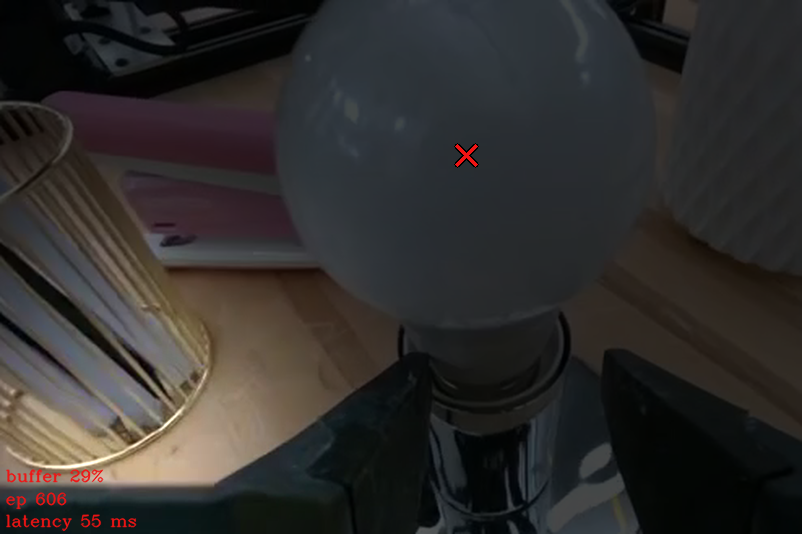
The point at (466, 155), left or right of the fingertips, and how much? Left: 0.012 m.
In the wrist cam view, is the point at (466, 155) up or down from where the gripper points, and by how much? Up: 0.049 m.
